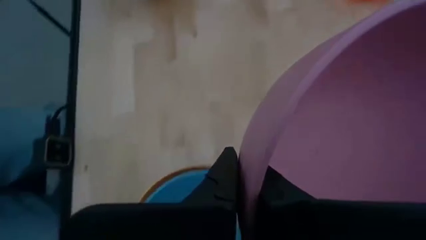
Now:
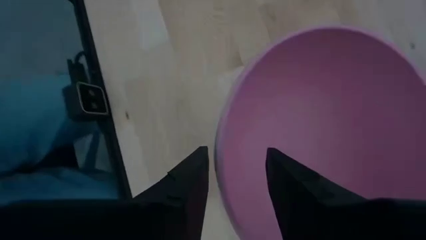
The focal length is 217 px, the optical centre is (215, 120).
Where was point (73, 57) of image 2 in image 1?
[54, 112]
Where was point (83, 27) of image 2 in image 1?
[71, 86]
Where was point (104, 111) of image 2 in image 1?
[66, 162]
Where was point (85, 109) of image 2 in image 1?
[48, 159]
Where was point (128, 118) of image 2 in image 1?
[86, 170]
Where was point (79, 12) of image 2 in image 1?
[71, 74]
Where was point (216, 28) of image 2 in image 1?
[171, 111]
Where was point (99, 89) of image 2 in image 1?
[67, 144]
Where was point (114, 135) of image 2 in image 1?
[71, 183]
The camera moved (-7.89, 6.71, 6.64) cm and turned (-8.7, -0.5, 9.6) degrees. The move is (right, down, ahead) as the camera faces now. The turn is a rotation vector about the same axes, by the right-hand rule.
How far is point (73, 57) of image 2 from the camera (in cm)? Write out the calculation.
Match in image 1: (54, 112)
Lens distortion: small
Corrected for the turn = (54, 112) rotated by (8.7, 0.5, -9.6) degrees = (54, 106)
Parallax in y = 106 - 57 = 49 px
Pixels from centre = 106 - 120 = -14 px
Depth = (focal length × move down - pixels from centre × move ahead) / parallax = (217 × 6.71 - (-14) × 6.64) / 49 = (1456.07 - (-92.96)) / 49 = 1549.03 / 49 = 31.6 cm
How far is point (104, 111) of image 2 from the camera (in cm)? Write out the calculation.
Match in image 1: (66, 162)
Lens distortion: small
Corrected for the turn = (66, 162) rotated by (8.7, 0.5, -9.6) degrees = (79, 152)
Parallax in y = 152 - 111 = 41 px
Pixels from centre = 152 - 120 = 32 px
Depth = (focal length × move down - pixels from centre × move ahead) / parallax = (217 × 6.71 - 32 × 6.64) / 41 = (1456.07 - 212.48) / 41 = 1243.59 / 41 = 30.3 cm
